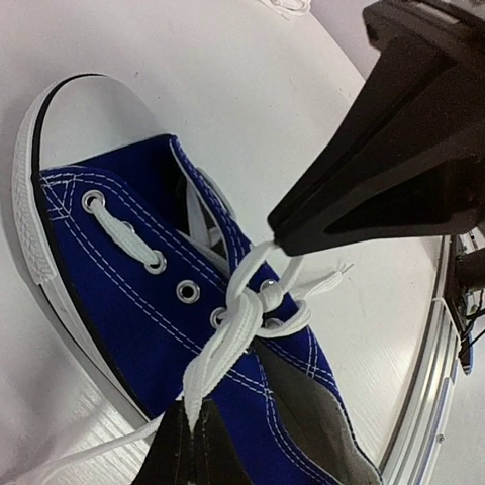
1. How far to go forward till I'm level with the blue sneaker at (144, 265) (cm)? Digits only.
5.4
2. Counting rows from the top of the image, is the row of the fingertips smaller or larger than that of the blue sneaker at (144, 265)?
larger
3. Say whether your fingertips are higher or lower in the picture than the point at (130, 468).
higher
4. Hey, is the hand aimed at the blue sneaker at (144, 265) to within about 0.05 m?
yes
